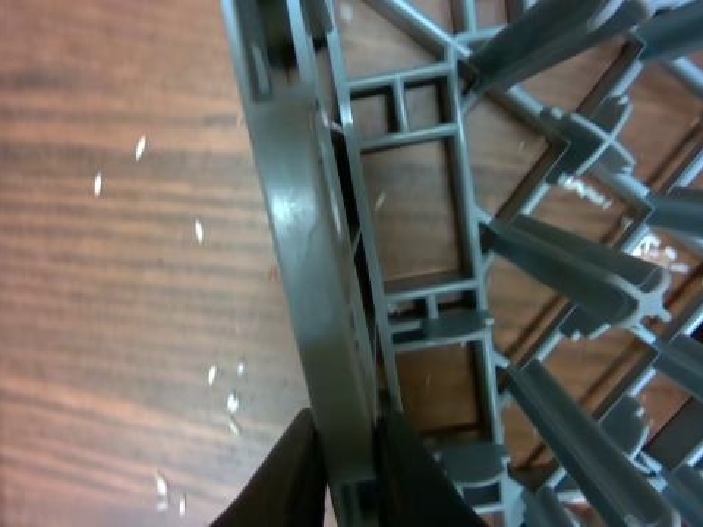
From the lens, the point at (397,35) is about 162 mm away.
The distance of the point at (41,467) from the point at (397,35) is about 224 mm.
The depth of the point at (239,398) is 191 mm.
